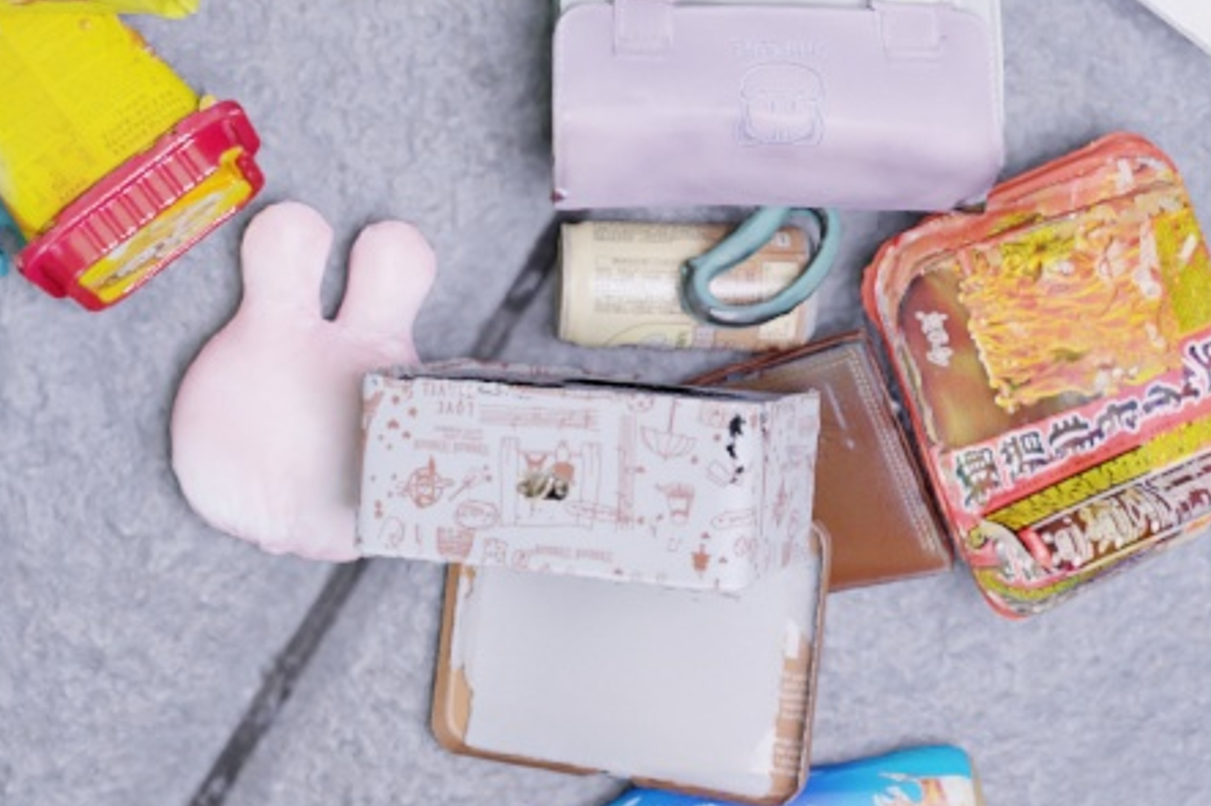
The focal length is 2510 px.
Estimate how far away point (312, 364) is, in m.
1.109
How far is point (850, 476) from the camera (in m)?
1.131
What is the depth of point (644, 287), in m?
1.123
